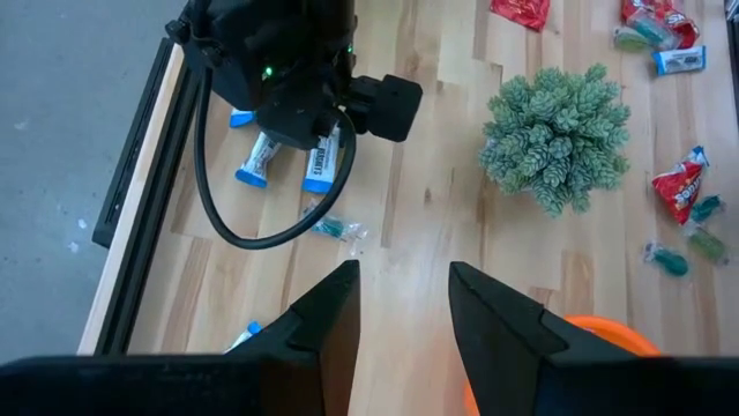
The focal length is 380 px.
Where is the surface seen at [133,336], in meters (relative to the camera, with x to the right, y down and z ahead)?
(-0.231, 0.120, 0.357)

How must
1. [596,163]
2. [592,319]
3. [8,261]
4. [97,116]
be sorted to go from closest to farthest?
[592,319]
[596,163]
[8,261]
[97,116]

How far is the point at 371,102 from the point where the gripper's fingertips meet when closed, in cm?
26.6

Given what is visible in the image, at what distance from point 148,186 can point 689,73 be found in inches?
28.82

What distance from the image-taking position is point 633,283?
45.2 cm

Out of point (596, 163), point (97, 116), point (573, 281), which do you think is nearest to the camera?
point (596, 163)

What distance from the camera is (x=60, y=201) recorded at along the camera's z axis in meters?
1.134

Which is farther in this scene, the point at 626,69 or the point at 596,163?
the point at 626,69

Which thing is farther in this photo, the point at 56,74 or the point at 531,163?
the point at 56,74

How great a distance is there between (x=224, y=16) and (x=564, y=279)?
43.0 cm

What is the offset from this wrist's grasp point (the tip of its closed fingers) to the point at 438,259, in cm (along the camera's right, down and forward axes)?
(6.3, 3.4, 31.2)

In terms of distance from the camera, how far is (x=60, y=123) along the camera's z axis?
1187 mm

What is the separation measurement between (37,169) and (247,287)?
47.55 inches

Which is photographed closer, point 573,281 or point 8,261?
point 573,281

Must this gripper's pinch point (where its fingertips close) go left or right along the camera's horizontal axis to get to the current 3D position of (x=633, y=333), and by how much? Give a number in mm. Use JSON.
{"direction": "right", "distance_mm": 198}

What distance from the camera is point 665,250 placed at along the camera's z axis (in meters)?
0.464

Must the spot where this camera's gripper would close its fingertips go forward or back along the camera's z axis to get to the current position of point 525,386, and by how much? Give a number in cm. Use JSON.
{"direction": "back", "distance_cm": 4.5}

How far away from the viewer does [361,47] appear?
46.7 cm

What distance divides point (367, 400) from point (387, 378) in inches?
1.13

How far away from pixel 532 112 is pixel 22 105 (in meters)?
1.541

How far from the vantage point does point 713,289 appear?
0.466 m

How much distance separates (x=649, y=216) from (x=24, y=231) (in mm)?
1529

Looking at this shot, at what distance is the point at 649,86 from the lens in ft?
1.720

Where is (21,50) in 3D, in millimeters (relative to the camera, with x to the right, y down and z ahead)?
(-1160, -533, 1226)

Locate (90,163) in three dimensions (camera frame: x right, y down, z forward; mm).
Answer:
(-892, -153, 1171)

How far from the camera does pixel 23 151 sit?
115.5 cm

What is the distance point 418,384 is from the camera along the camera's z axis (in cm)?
38.8
